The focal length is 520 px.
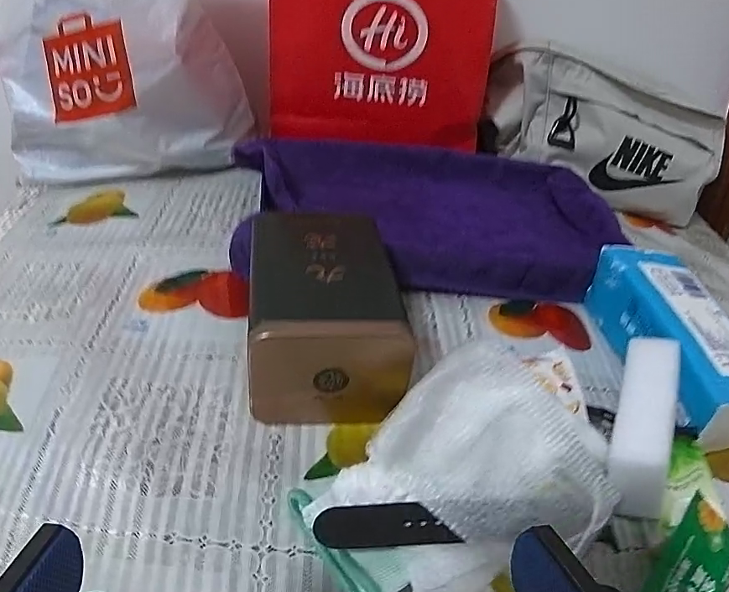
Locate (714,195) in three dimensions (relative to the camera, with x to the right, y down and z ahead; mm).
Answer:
(600, -196, 726)

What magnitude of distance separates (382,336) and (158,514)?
0.13 meters

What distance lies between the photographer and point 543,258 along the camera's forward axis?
0.37m

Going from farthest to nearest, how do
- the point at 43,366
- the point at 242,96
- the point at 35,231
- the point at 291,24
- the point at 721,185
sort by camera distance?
the point at 721,185 → the point at 242,96 → the point at 291,24 → the point at 35,231 → the point at 43,366

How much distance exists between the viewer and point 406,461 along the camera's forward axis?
0.20 meters

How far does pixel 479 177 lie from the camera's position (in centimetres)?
53.6

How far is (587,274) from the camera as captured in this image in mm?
379

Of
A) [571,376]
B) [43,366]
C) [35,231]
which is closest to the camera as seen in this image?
[43,366]

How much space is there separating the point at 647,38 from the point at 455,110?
0.37 meters

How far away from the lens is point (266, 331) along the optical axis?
9.07 inches

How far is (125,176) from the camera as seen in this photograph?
1.548 ft

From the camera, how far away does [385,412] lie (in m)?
0.27

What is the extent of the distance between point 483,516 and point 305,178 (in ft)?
1.23

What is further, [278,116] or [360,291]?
[278,116]

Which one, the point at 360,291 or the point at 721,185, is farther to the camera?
the point at 721,185

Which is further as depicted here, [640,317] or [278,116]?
[278,116]

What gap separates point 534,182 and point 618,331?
0.789 feet

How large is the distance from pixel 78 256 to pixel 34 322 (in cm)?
8.4

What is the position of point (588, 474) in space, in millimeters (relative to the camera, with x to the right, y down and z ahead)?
(102, 74, 204)

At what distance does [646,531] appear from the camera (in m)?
0.22

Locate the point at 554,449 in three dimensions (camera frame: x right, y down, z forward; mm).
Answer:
(86, 65, 212)

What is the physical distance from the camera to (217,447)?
0.24 meters

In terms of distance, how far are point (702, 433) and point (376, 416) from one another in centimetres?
20.6
